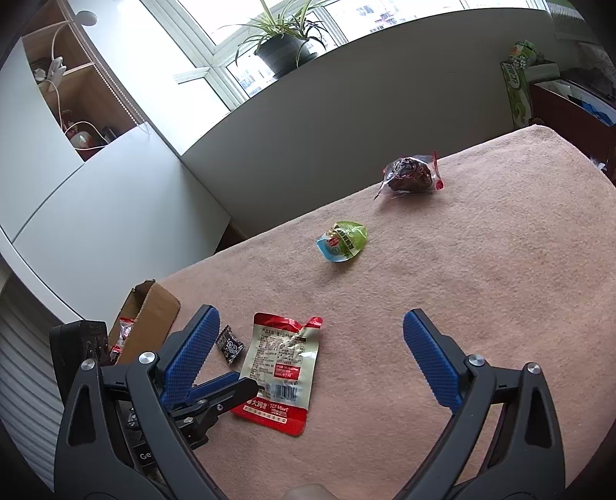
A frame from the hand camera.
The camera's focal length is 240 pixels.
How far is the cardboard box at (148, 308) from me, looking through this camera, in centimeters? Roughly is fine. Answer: 30 cm
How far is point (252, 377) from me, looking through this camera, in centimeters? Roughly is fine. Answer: 18 cm
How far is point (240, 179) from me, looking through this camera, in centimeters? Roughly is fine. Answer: 78 cm
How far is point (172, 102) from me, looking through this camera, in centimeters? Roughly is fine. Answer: 73 cm
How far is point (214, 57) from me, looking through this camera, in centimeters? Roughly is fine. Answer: 101 cm
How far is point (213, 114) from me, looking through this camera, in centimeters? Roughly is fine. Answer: 108 cm
